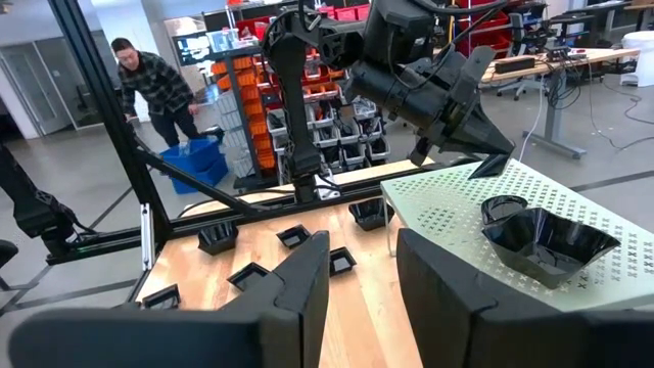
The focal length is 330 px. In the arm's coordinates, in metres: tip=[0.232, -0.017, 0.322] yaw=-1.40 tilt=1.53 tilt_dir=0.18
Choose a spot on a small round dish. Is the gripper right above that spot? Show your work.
Small round dish: pixel (501, 210)
Going straight down, the gripper lands: below the image
Error right in the image ≈ 0.173 m
Error up in the image ≈ 0.262 m
Image right, in the arm's axes = (cos(yaw), sin(yaw)) = (cos(-1.40), sin(-1.40)) = (0.170, -0.985)
Image up, in the arm's axes = (-sin(yaw), cos(yaw)) = (0.985, 0.170)
Move = error right × image right + error up × image up = 0.173 × (0.170, -0.985) + 0.262 × (0.985, 0.170) = (0.287, -0.126) m
Target = tip + move = (0.232, -0.017) + (0.287, -0.126) = (0.519, -0.143) m
Distance to move = √(0.287² + (-0.126)²) = 0.313 m
Lined up (within 0.02 m)? 0.313 ≥ 0.02, so no
